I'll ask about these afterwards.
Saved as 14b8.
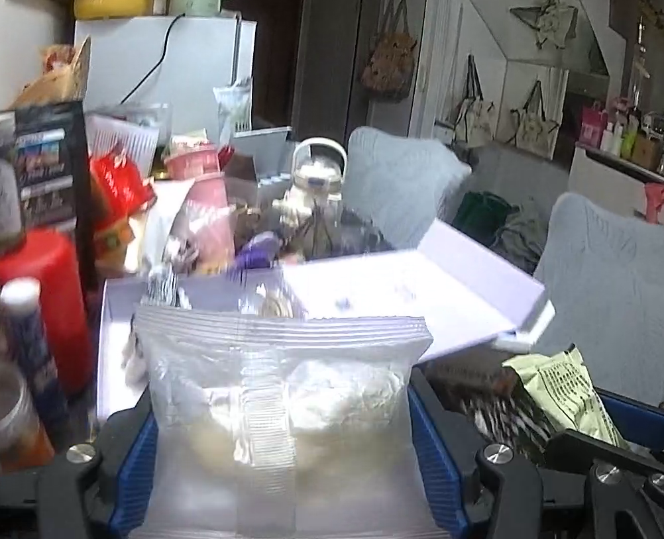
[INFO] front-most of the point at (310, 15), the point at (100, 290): the point at (100, 290)
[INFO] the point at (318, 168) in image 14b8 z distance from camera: 66.7 centimeters
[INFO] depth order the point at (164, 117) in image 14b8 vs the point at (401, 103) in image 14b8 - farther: the point at (401, 103) in image 14b8
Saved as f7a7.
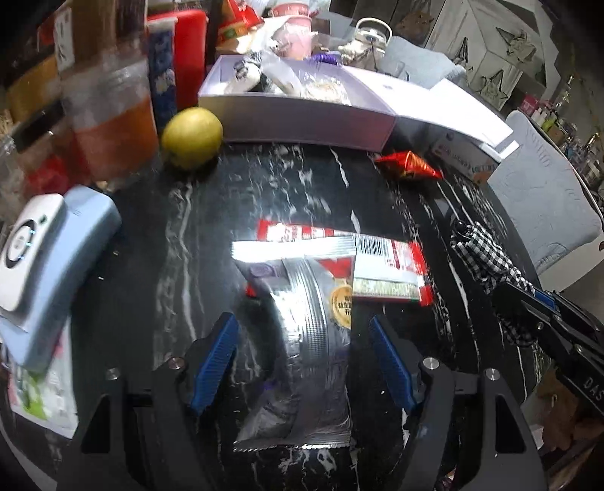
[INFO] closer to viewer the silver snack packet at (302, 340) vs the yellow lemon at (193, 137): the silver snack packet
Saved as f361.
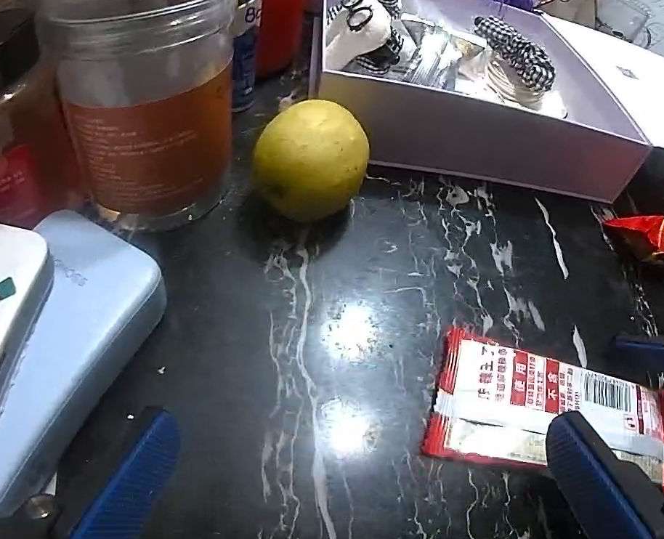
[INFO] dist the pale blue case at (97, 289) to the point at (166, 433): 7.7 centimeters
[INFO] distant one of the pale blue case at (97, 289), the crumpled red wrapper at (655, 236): the crumpled red wrapper
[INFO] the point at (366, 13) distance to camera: 27.6 centimeters
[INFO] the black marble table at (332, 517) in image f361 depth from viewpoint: 14.3 centimeters
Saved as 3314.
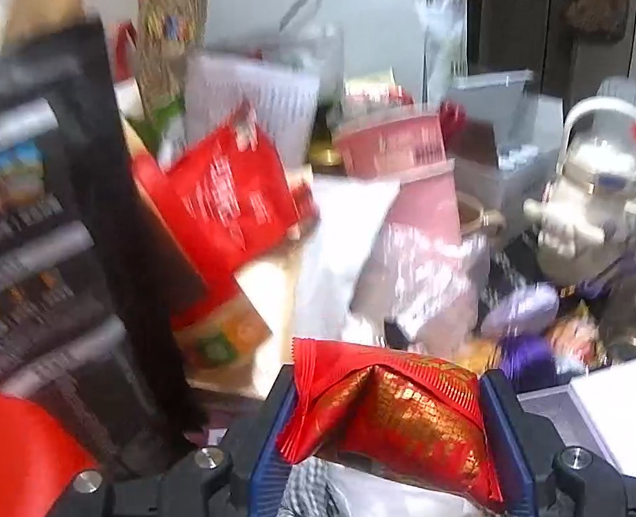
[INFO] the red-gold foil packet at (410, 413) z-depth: 9.3 centimeters
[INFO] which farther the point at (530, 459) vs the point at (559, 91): the point at (559, 91)
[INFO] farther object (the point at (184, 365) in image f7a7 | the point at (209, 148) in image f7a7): the point at (209, 148) in image f7a7
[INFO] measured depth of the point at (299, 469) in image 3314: 19.7 centimeters
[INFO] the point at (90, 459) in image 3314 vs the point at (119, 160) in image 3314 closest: the point at (90, 459) in image 3314
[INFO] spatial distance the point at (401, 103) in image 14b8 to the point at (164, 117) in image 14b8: 192.8 centimeters
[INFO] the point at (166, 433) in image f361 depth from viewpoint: 10.2 centimeters
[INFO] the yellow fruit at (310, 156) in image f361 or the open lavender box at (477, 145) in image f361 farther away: the open lavender box
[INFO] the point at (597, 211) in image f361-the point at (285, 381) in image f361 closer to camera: the point at (285, 381) in image f361
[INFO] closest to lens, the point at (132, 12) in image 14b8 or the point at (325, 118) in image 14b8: the point at (132, 12) in image 14b8
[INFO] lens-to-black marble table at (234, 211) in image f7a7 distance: 17.6 centimeters
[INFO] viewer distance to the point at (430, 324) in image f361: 19.9 centimeters
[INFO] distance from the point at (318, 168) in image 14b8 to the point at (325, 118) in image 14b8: 309.3 centimeters
